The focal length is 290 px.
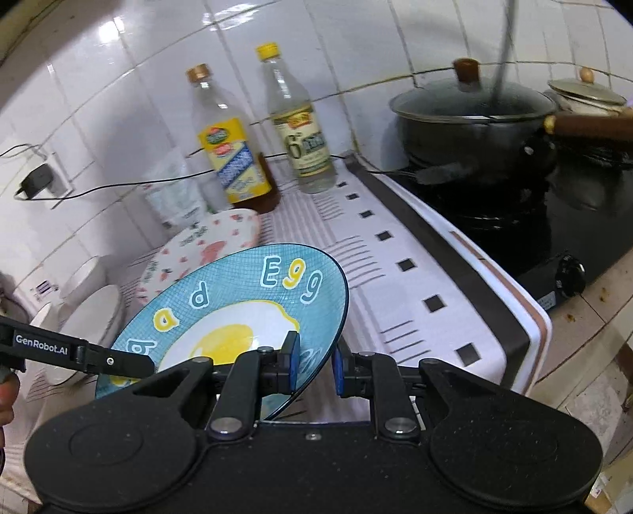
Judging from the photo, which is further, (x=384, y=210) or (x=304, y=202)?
(x=304, y=202)

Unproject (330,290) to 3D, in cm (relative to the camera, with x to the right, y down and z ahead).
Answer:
(1.1, 1.0, 17.1)

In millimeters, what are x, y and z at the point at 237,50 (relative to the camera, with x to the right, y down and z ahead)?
(-117, -353, 369)

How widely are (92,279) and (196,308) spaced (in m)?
0.37

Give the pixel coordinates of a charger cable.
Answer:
[118, 185]

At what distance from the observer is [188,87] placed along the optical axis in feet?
1.27

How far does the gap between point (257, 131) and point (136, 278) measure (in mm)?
333

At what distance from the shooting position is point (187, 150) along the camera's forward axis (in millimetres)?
453

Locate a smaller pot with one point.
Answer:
[585,95]

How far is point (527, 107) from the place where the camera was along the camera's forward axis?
24.7 centimetres

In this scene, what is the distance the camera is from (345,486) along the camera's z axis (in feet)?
0.14

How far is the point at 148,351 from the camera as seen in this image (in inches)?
7.99

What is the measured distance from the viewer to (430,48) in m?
0.41

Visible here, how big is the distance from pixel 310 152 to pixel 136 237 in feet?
1.25

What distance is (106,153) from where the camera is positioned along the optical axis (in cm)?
41.2

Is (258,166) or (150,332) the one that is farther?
(258,166)

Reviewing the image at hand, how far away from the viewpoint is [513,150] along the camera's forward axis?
249 millimetres

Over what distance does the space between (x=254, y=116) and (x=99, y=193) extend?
326 millimetres

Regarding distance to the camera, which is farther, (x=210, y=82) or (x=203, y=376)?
(x=210, y=82)

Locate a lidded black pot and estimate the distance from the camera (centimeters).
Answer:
(474, 118), 24.8 centimeters
